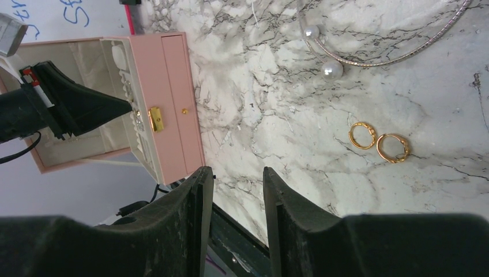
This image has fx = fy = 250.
Is a right pan the correct fix for the pearl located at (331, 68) being off-centre? -> yes
To hold on to the pearl for as long as possible while panning, which way should the camera go, left or right? -> right
